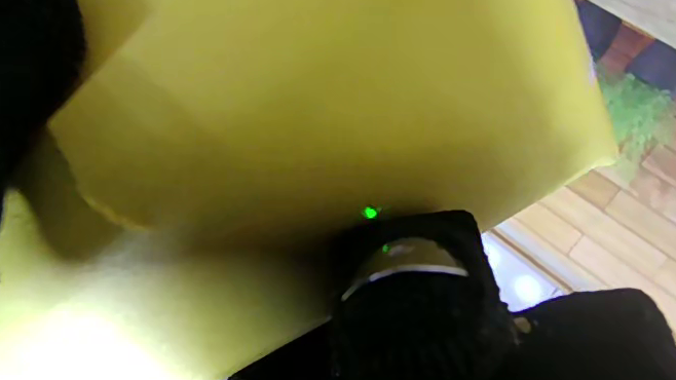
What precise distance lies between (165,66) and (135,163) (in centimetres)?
1.5

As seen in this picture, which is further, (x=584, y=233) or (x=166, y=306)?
(x=584, y=233)

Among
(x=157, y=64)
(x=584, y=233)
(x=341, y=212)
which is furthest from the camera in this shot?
(x=584, y=233)

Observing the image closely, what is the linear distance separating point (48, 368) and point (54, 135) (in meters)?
0.048

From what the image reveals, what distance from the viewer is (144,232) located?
0.287 ft

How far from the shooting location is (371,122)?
8.5 cm

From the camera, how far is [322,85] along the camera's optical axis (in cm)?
7.9

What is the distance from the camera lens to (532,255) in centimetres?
55.8

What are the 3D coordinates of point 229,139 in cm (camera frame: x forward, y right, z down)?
(8.1, -1.5, -0.7)

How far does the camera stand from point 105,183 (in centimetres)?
8.2

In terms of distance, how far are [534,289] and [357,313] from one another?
0.525 m

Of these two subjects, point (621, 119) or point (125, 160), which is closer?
point (125, 160)

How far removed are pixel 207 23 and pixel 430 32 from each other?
0.030 meters

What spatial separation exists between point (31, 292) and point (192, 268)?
0.024 meters

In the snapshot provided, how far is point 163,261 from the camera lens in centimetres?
9.2

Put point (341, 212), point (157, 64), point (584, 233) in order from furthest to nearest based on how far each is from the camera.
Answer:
point (584, 233) > point (341, 212) > point (157, 64)

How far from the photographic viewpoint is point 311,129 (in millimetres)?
83

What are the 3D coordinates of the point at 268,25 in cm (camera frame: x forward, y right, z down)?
(7.3, -0.9, -2.1)

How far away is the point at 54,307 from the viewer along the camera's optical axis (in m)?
0.093

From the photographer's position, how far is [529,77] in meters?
0.087

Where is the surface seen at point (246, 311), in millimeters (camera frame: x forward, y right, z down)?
(105, -17, 23)

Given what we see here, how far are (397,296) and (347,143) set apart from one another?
26mm

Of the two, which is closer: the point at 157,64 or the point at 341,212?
the point at 157,64
